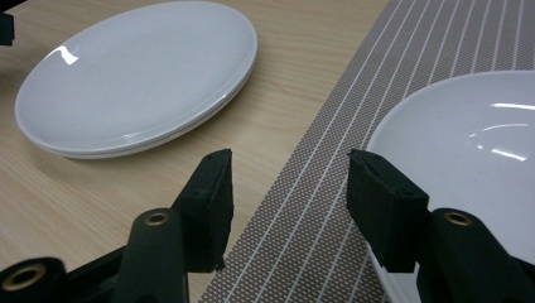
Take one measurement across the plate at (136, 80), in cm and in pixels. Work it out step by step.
Real size ≈ 19.2 cm
Opposite edges: (20, 125), (255, 34)
Apparent size = √((255 - 20)² + (125 - 34)²) = 252 px
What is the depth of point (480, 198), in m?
0.149
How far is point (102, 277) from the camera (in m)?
0.061
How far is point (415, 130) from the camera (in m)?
0.168
